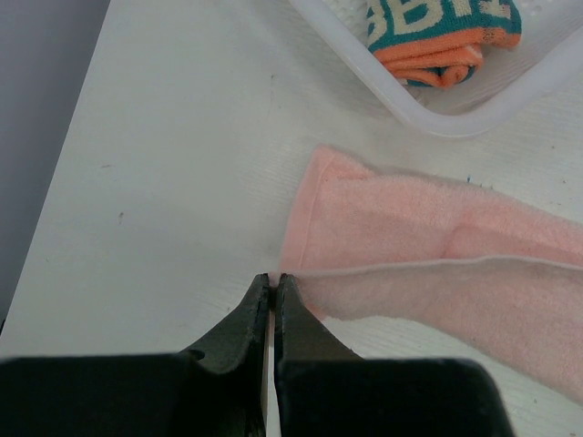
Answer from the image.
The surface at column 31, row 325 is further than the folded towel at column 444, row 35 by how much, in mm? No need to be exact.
approx. 103 mm

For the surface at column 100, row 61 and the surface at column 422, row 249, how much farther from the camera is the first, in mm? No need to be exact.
approx. 89 mm

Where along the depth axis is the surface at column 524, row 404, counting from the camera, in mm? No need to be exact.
approx. 264 mm

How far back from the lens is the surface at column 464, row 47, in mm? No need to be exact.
approx. 227 mm

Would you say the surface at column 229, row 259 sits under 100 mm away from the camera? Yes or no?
no

